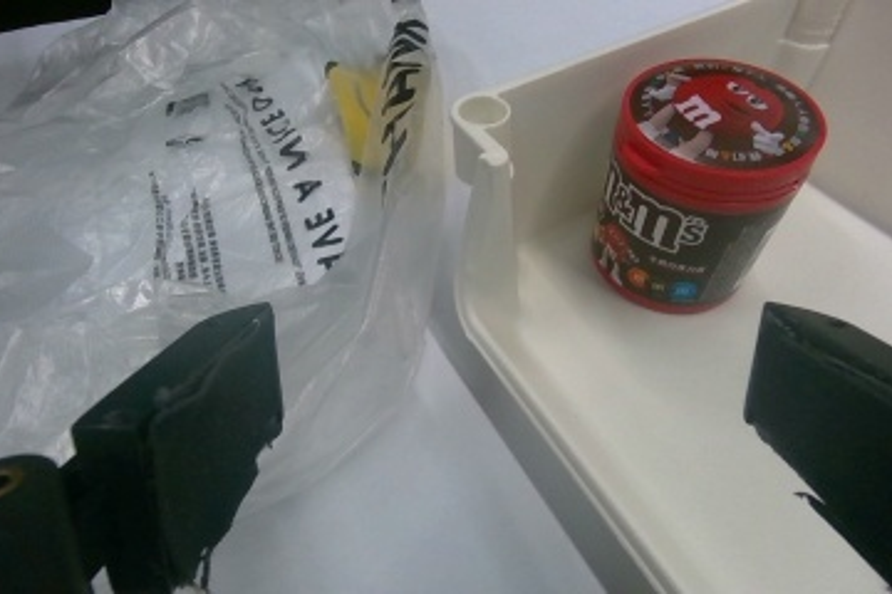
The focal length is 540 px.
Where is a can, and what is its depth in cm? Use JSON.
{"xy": [697, 186], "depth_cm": 16.5}
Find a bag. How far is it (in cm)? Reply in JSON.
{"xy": [167, 186], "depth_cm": 26.4}
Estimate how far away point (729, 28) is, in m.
0.214
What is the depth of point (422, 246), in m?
0.198
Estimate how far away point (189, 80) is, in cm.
29.5
